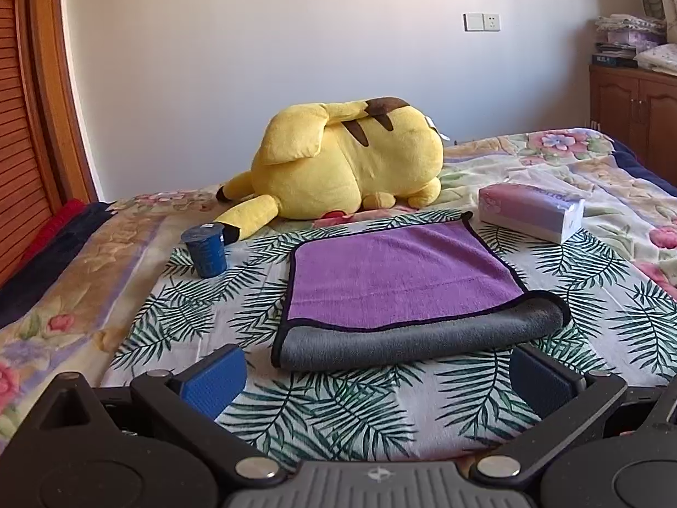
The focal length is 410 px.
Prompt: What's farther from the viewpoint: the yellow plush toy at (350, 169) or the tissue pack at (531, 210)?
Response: yellow plush toy

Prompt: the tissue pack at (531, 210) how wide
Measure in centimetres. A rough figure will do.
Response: 8

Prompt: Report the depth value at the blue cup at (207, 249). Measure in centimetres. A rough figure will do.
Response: 56

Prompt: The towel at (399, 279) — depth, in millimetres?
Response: 523

